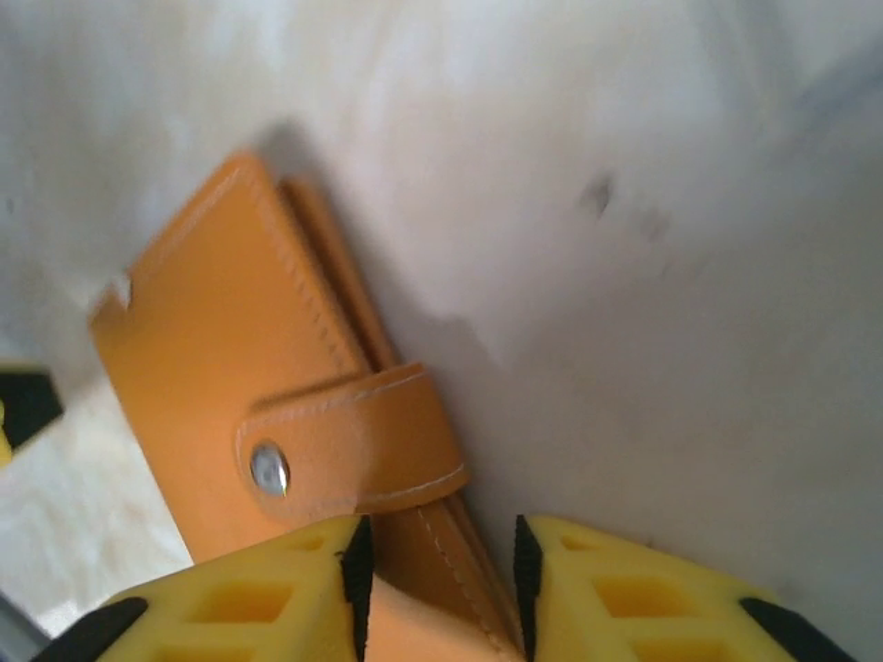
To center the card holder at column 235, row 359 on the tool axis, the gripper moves 4cm to the left and 2cm up.
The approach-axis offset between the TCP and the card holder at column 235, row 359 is 2cm.
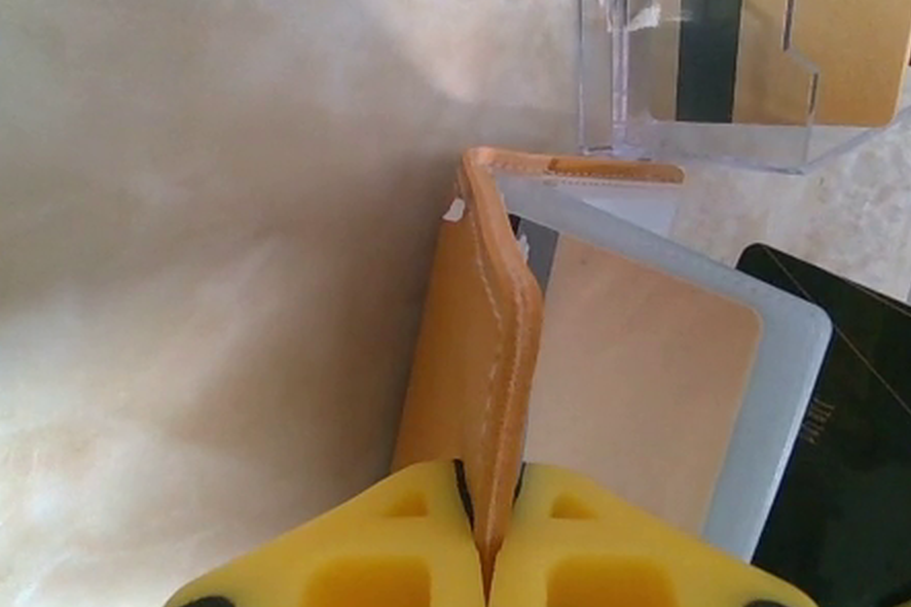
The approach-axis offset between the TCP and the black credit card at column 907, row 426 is 3cm.
